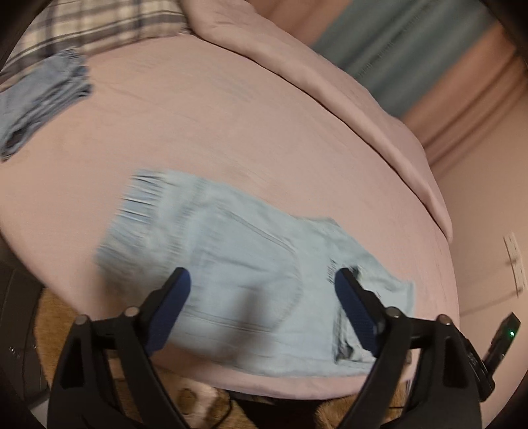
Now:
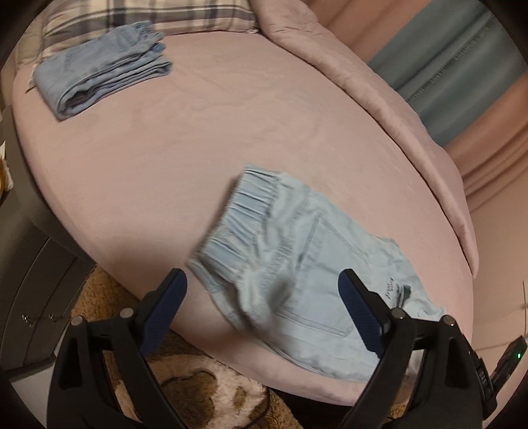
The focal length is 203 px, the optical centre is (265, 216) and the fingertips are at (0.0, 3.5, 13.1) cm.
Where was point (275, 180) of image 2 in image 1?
[160, 181]
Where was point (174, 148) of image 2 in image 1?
[86, 167]
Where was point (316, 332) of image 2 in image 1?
[232, 329]
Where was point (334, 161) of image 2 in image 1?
[255, 148]
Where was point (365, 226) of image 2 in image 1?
[288, 210]
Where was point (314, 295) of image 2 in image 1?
[222, 291]
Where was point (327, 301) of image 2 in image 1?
[241, 296]
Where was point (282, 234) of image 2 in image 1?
[168, 232]
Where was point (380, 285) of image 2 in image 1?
[317, 270]
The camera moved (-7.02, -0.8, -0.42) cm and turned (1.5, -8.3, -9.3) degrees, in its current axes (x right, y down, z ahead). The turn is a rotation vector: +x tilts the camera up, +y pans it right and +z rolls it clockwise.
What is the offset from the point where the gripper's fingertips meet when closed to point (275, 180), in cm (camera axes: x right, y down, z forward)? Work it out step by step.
Same point in image 1: (160, 181)
Lens distortion: too large to triangulate
Estimated depth: about 18.0 cm
Right of the camera = (x - centre x) * depth / focal length = (275 - 265) * 18.0 / 203 = 0.9 cm
Down from the camera = (y - centre y) * depth / focal length = (180 - 216) * 18.0 / 203 = -3.2 cm
From the fingertips = (right, down, depth) - fingertips = (0.9, -3.2, 18.0) - (0.0, 3.5, 13.1) = (0.9, -6.7, 4.9) cm
Between the fingers? no
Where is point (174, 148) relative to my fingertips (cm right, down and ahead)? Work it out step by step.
Same point in image 1: (86, 167)
Lens distortion: too large to triangulate
Estimated depth: about 19.7 cm
Right of the camera: about -10.0 cm
Down from the camera: about -7.5 cm
From the fingertips = (right, down, depth) - fingertips = (-10.0, -7.5, 19.7) - (0.0, 3.5, 13.1) = (-10.0, -11.0, 6.6) cm
Between the fingers? no
